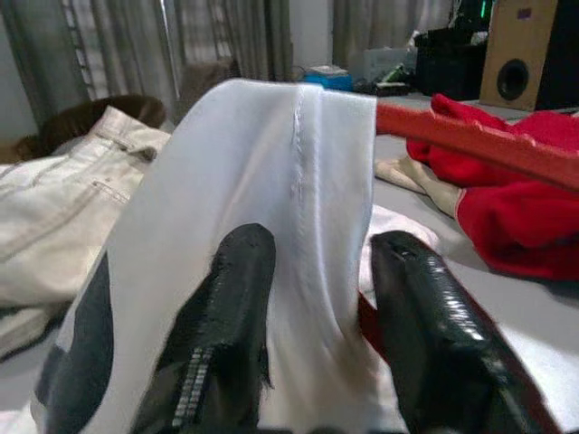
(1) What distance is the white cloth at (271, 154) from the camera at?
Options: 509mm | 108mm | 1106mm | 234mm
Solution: 108mm
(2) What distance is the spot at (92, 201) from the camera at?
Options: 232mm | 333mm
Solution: 333mm
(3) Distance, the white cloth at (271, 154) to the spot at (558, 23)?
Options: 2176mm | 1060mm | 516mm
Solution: 1060mm
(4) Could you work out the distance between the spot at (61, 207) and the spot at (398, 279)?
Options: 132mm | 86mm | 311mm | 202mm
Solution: 311mm
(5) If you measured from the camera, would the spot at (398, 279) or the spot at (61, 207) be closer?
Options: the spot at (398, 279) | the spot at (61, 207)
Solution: the spot at (398, 279)
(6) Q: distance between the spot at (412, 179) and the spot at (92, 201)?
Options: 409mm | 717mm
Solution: 409mm
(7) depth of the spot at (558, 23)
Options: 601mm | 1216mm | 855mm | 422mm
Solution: 855mm
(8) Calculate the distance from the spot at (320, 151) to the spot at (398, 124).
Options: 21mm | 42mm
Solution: 21mm
